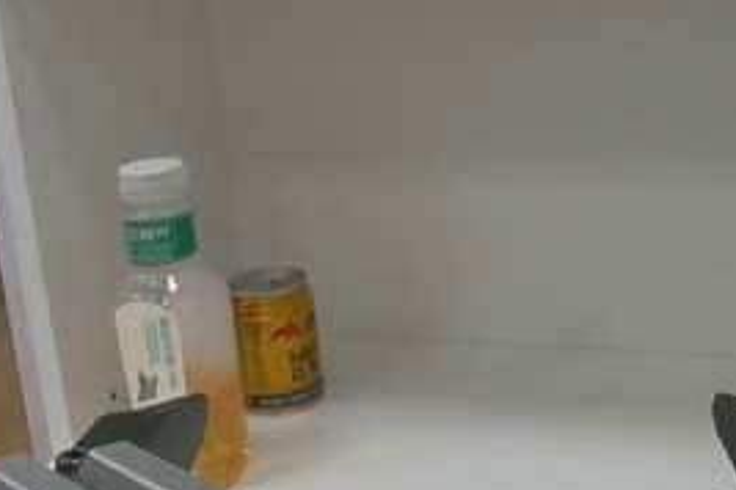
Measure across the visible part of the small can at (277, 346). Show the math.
True span ≈ 9.6 cm
Opposite edges: (269, 269), (285, 406)
Span in pixels = √((285 − 269)² + (406 − 269)²) = 138 px
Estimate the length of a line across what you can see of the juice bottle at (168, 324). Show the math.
True span ≈ 7.0 cm
Opposite edges: (116, 331), (233, 317)
Span in pixels = √((233 − 116)² + (331 − 317)²) = 118 px
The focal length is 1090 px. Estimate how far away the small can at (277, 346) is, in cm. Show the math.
Distance from the camera = focal length × true span / span in pixels = 1090 × 9.6 / 138 = 75.8 cm
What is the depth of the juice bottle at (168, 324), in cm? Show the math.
Distance from the camera = focal length × true span / span in pixels = 1090 × 7.0 / 118 = 64.7 cm
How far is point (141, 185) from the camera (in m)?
0.625
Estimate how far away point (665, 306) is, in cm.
78.9
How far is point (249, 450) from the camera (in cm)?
70.7
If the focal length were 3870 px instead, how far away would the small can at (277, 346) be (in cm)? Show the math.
Distance from the camera = focal length × true span / span in pixels = 3870 × 9.6 / 138 = 269.2 cm
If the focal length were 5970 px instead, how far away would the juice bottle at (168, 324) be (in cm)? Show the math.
Distance from the camera = focal length × true span / span in pixels = 5970 × 7.0 / 118 = 354.2 cm
